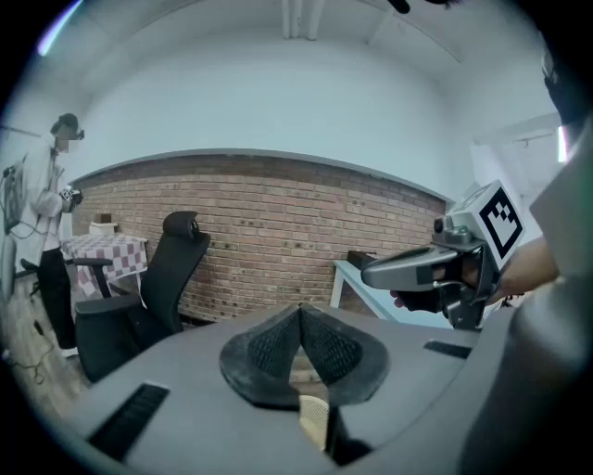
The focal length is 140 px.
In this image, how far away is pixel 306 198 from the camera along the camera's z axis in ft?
3.120

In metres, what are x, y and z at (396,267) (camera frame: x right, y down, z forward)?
(0.103, 0.033, 0.128)

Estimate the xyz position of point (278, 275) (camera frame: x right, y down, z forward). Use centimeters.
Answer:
(-14.0, 28.4, 100.2)

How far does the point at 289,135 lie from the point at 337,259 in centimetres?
90.5

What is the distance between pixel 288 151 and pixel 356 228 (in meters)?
0.710

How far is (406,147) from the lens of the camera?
0.822 meters

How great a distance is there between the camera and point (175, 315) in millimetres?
527

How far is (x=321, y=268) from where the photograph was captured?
1.021 metres

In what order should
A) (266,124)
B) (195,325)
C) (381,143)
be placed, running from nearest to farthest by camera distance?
1. (266,124)
2. (381,143)
3. (195,325)

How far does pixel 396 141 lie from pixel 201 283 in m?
1.870

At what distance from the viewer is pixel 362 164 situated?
81.6 cm

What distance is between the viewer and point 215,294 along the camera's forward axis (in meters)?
0.984

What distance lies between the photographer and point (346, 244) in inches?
39.93

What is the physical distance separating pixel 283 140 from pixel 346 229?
742 mm

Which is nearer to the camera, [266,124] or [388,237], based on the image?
[266,124]

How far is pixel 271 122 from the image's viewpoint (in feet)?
2.413

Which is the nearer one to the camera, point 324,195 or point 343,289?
point 324,195
